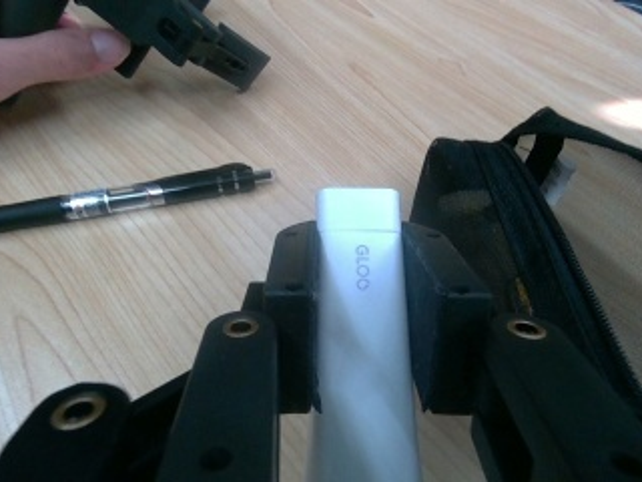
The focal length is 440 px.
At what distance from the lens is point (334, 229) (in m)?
0.101

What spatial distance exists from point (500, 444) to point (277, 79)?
0.245 meters

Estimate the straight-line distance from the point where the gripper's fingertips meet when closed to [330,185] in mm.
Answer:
114

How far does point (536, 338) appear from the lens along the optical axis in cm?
6.9

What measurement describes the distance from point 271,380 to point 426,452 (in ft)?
0.387

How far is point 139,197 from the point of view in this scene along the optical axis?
19.7 cm

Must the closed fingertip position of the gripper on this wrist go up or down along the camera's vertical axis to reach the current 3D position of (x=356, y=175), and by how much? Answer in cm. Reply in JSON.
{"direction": "up", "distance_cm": 4.0}

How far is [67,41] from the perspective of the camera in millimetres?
195

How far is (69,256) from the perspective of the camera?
0.185 m

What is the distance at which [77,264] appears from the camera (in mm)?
183

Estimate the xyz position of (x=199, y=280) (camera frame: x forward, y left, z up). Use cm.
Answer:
(18.4, 5.1, -1.7)

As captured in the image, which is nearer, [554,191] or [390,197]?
[390,197]

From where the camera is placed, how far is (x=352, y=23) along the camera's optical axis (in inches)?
12.20

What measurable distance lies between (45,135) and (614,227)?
0.298 m

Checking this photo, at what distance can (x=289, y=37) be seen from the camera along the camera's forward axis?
0.963ft

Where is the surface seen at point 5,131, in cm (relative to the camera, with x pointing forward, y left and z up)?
(22.1, 16.4, 5.7)

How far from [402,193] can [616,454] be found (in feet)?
0.595

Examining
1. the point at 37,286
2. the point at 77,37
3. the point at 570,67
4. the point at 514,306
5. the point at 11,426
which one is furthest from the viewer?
the point at 570,67

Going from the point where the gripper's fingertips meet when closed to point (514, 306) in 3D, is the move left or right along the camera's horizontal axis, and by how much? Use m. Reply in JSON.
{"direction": "right", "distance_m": 0.045}

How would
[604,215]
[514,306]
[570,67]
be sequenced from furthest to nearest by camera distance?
[570,67]
[604,215]
[514,306]

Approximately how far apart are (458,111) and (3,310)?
0.253m

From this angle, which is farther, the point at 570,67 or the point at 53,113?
the point at 570,67

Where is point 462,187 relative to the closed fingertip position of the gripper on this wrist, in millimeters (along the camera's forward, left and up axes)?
(32, -39, 24)

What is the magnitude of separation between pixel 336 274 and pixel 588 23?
368mm

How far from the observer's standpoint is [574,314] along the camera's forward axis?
10.4 centimetres

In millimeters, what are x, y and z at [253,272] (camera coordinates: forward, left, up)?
(189, 29, -13)

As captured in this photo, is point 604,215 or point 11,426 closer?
point 11,426
